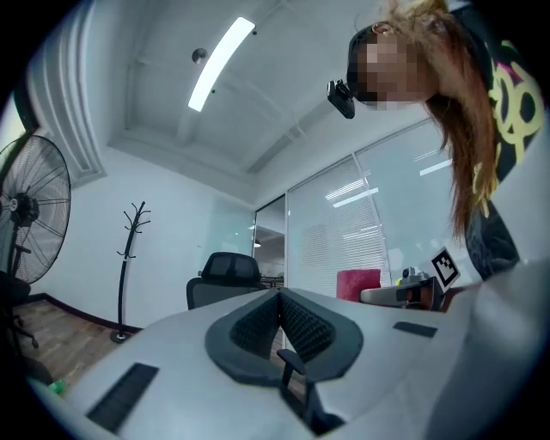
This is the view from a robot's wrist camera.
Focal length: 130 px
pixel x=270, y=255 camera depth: 2.28 m
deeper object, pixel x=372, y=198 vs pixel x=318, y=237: pixel x=318, y=237
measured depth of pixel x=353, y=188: 1.24 m
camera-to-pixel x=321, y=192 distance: 1.55 m
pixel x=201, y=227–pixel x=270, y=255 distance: 1.26 m
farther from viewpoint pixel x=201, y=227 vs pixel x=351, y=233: pixel x=201, y=227
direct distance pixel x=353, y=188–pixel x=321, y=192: 0.40 m
